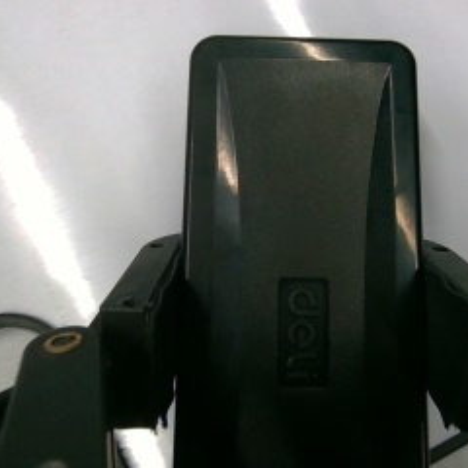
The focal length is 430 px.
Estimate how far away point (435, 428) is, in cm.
10.0
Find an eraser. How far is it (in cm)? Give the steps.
Position in the image: (301, 242)
Opposite edges: (184, 251), (422, 251)
Span in the image = 422 - 184 = 238 px
Real span: about 4.2 cm
Depth = focal length * real span / span in the image = 430 * 4.2 / 238 = 7.6 cm
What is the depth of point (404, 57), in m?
0.081
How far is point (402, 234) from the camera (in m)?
0.075
